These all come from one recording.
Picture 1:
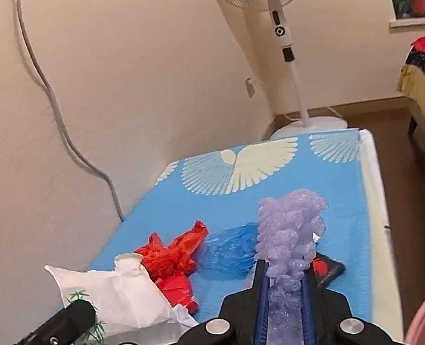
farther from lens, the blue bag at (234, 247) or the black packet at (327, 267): blue bag
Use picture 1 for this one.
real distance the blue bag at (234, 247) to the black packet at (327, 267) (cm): 12.4
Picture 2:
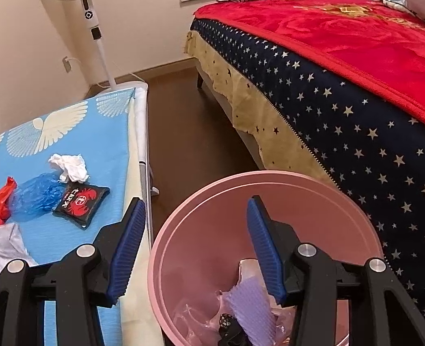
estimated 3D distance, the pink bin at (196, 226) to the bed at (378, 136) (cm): 23.4
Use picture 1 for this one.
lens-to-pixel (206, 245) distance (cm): 39.1
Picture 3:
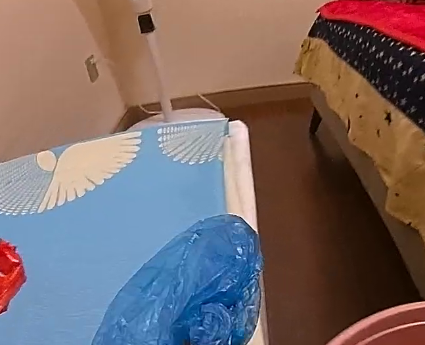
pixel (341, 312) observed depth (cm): 70.5
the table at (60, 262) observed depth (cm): 37.3
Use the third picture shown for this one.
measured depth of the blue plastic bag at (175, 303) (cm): 12.7
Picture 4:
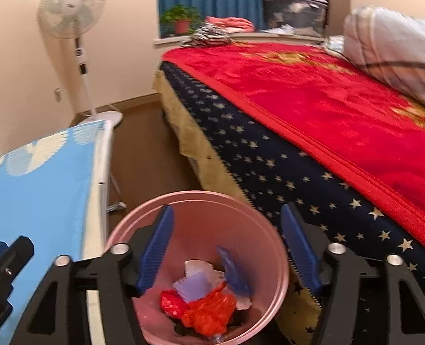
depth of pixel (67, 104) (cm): 124.3
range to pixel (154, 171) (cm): 97.0
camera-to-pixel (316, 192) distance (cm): 19.1
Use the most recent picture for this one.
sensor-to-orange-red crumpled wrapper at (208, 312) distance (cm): 30.5
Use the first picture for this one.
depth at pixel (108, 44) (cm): 60.5
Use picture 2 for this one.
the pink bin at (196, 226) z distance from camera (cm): 31.3
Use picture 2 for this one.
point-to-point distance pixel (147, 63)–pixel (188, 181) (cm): 103.4
